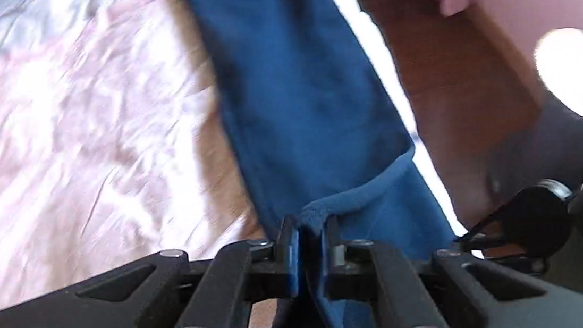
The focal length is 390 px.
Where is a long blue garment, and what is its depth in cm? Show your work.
Pixel: (320, 140)
Opposite edges: (223, 125), (369, 60)
Size in pixels = √((369 − 223)² + (125 − 60)²) = 160 px
Actual size ≈ 18.6 cm
Depth = focal length × actual size ÷ size in pixels = 390 × 18.6 ÷ 160 = 45.3 cm
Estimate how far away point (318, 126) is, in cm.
42.3
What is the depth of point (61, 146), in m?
0.459
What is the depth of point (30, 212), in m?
0.397
